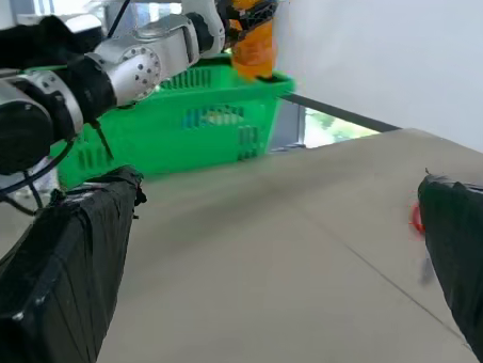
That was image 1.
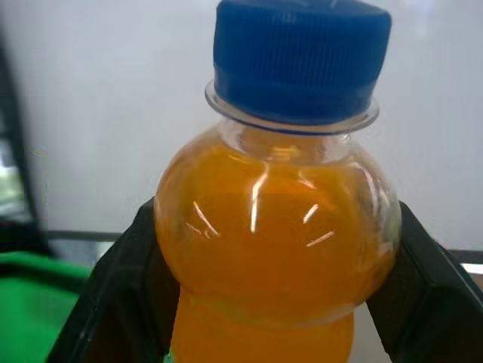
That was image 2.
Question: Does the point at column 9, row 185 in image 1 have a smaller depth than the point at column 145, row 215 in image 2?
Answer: nope

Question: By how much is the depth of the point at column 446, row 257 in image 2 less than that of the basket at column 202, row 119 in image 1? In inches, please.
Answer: 22.2 inches

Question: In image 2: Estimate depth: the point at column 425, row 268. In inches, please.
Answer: approximately 2.5 inches

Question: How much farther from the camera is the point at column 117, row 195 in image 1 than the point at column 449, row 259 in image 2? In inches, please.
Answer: 0.8 inches

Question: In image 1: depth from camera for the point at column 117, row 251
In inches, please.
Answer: approximately 3.5 inches

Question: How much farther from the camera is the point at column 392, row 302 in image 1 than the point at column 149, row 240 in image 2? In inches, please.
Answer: 12.4 inches

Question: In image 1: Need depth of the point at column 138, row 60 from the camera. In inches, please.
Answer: approximately 15.4 inches

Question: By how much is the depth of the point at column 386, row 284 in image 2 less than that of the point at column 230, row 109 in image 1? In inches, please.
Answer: 22.7 inches

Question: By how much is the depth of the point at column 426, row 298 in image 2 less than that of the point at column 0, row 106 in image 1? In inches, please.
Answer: 9.6 inches

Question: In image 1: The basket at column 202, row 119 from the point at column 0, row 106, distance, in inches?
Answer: approximately 13.8 inches

